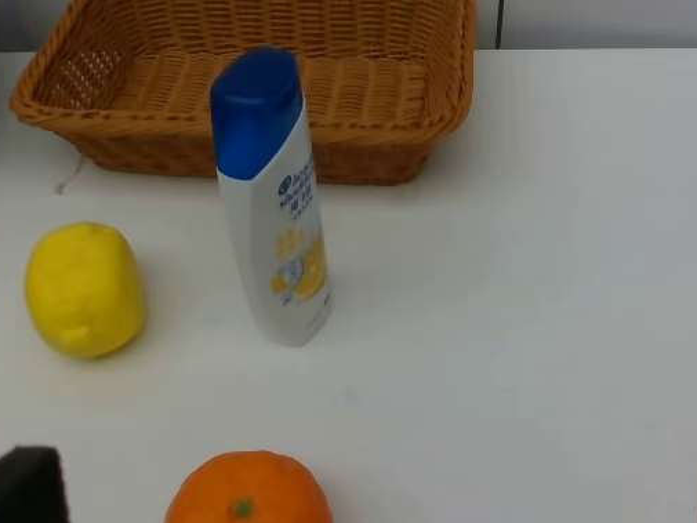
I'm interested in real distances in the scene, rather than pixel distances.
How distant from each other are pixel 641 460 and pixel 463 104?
8.72 inches

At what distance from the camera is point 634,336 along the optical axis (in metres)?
0.459

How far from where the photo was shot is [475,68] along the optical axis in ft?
2.089

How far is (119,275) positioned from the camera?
1.503 feet

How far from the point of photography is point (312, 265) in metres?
0.439

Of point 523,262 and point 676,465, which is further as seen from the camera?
point 523,262

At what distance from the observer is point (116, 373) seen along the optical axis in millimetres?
470

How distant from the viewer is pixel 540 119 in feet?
1.938

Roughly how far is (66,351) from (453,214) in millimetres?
247

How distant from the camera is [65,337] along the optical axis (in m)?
0.446

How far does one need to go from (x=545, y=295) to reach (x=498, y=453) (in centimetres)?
10.8

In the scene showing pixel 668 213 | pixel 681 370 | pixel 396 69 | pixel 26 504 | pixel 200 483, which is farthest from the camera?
pixel 396 69

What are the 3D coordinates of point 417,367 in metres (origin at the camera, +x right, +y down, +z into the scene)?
(0.038, 0.059, 0.456)

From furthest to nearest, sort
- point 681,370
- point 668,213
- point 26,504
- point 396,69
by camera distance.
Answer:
point 396,69, point 668,213, point 681,370, point 26,504

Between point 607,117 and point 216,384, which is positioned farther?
point 607,117

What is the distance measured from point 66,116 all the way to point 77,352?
6.02 inches

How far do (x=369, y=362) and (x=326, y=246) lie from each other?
0.309 ft

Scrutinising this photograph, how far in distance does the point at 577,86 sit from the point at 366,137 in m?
0.205

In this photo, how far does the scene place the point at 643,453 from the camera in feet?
1.350

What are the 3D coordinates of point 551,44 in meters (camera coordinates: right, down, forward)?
(0.163, -0.174, 0.673)

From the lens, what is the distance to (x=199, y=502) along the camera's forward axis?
35.8 cm

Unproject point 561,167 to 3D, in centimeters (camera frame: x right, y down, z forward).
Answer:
(14.2, -6.2, 55.5)

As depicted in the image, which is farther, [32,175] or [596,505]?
[32,175]
